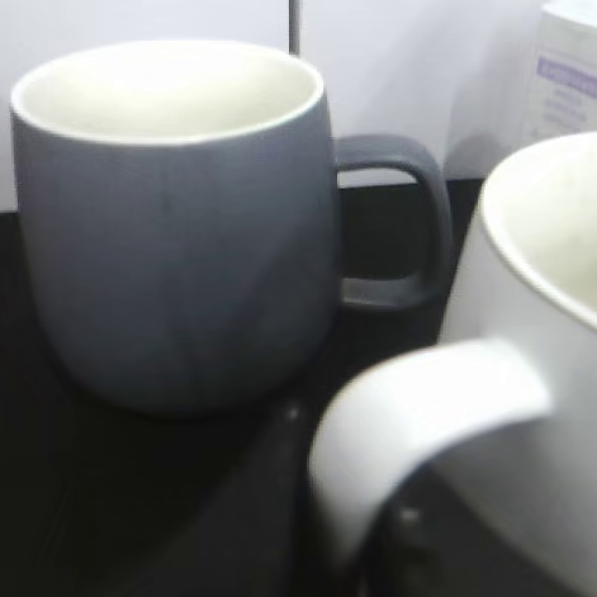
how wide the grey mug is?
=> 4.5 inches
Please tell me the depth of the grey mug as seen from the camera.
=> 5.6 inches
